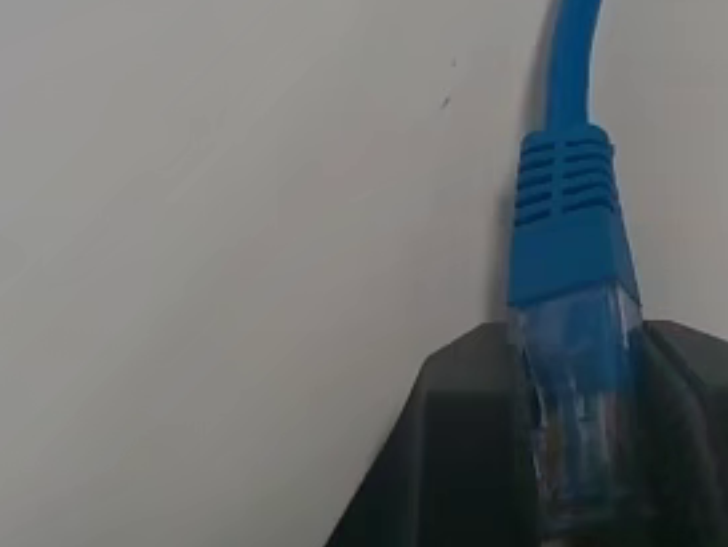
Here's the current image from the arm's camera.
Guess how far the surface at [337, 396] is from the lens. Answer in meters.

around 0.102 m

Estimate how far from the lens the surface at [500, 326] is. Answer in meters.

around 0.093 m

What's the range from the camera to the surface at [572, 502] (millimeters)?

around 86 mm

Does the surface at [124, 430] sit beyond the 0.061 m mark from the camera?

yes

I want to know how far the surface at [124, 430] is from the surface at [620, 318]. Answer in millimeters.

around 48 mm

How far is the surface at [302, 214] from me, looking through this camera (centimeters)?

around 11.4 cm

